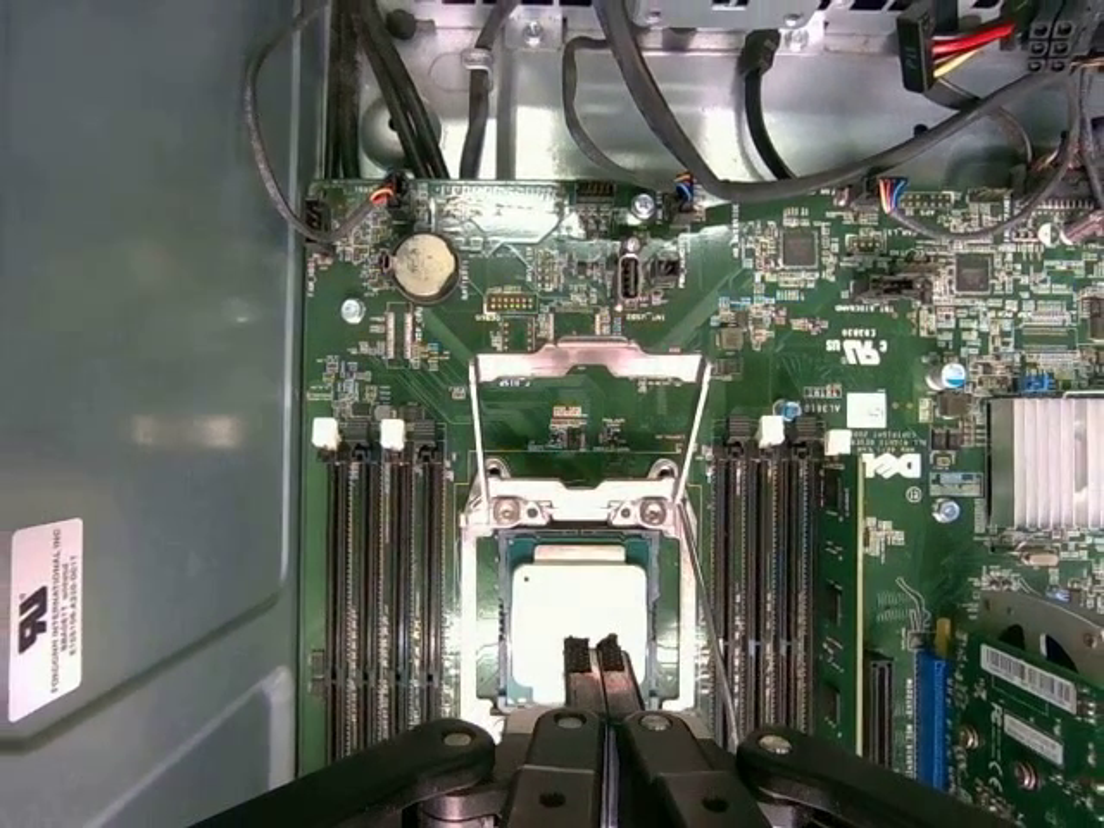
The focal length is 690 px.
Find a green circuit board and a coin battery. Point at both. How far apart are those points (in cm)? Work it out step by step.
Green circuit board: pixel (785, 344), depth ≈ 22.9 cm
Coin battery: pixel (425, 264), depth ≈ 22.2 cm
Offset in the image plane ≈ 12.2 cm
Depth offset = 22.9 − 22.2 = 0.7 cm
Total distance = √(offset in the image plane² + depth offset²) = √(12.2² + 0.7²) = 12.2 cm
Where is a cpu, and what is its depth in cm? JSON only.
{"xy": [577, 602], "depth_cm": 21.8}
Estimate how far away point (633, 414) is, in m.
0.228
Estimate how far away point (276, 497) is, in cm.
21.5
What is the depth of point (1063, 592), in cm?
22.8
